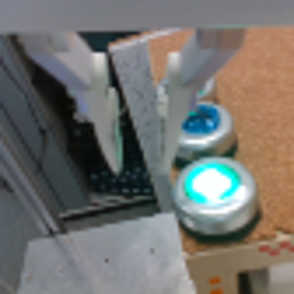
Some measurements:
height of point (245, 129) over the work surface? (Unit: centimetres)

~0.0 centimeters

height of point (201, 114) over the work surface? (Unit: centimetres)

~4.2 centimeters

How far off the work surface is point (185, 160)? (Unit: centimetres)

~1.7 centimeters

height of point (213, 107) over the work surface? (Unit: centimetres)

~4.3 centimeters

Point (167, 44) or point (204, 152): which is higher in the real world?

point (204, 152)

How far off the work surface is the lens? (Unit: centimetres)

~26.0 centimeters

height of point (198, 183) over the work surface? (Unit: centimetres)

~3.9 centimeters

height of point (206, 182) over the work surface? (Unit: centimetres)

~3.9 centimeters

